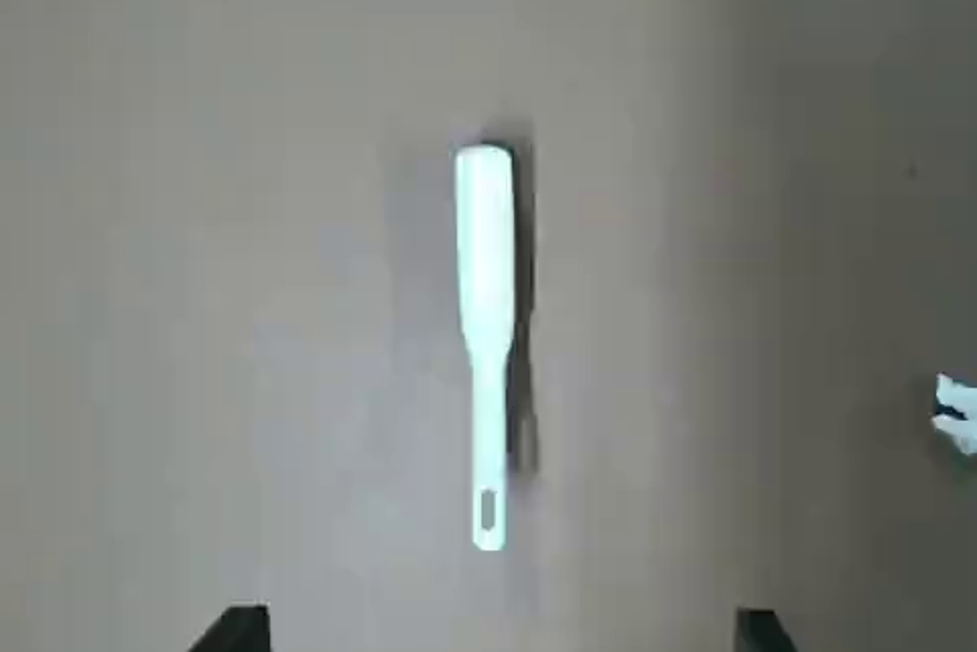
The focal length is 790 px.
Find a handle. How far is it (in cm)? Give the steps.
Pixel: (490, 380)
Endpoints: (489, 370), (489, 549)
Apparent size = 549 - 370 = 179 px
Physical size: about 13.8 cm
Depth = focal length * physical size / apparent size = 790 * 13.8 / 179 = 60.9 cm
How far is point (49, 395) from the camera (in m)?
0.619
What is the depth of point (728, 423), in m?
0.604
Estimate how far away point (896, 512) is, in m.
0.613
